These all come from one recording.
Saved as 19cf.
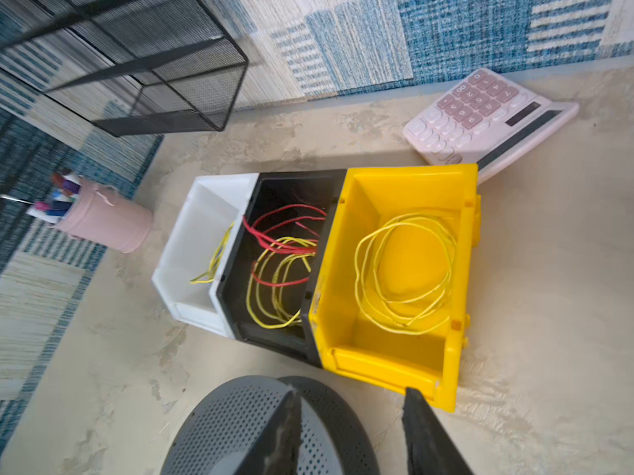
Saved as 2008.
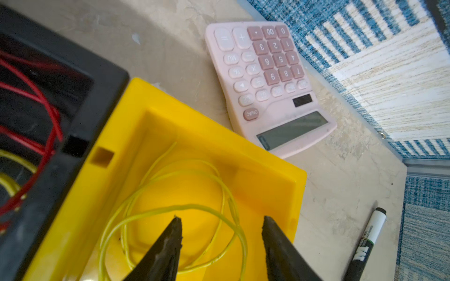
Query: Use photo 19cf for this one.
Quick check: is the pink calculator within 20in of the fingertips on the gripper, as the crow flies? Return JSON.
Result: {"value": true}
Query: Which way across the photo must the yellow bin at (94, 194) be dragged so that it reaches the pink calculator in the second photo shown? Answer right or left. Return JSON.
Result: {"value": "right"}
